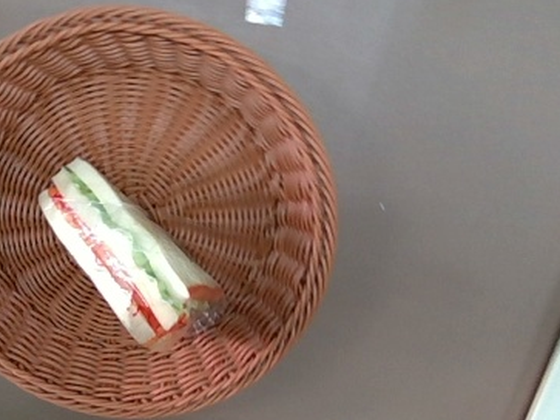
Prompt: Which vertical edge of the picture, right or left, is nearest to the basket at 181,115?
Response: left

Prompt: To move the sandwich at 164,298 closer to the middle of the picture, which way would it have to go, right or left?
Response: right

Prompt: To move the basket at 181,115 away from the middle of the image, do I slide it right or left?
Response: left

